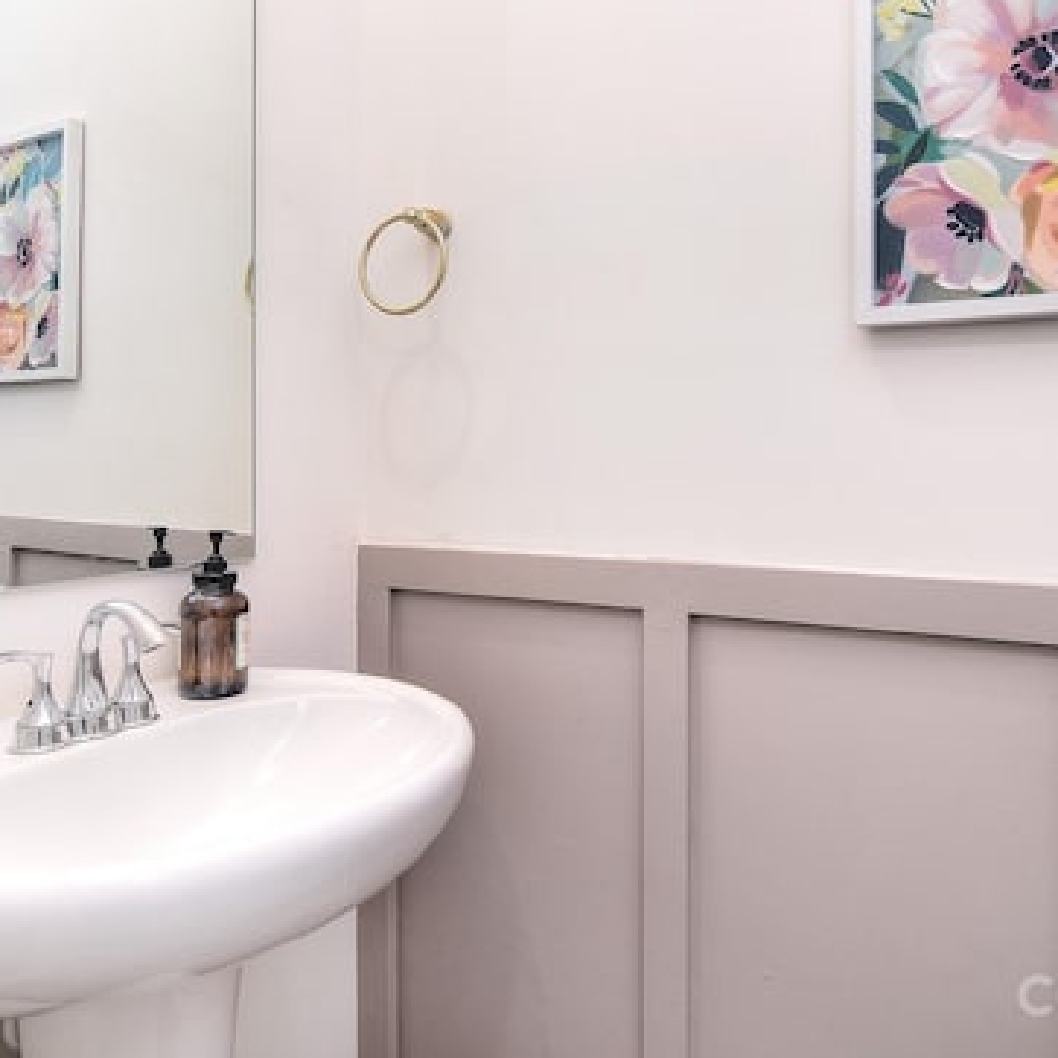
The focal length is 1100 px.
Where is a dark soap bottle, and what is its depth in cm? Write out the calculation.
Pixel: (214, 631)
Opposite edges: (211, 698), (217, 531)
Size in the image = √((217 - 211)² + (698 - 531)²) = 167 px
Physical size ≈ 19.1 cm
Depth = focal length × physical size / size in the image = 1100 × 19.1 / 167 = 125.8 cm
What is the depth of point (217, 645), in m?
1.254
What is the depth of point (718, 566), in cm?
129.9
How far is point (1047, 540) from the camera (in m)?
1.149
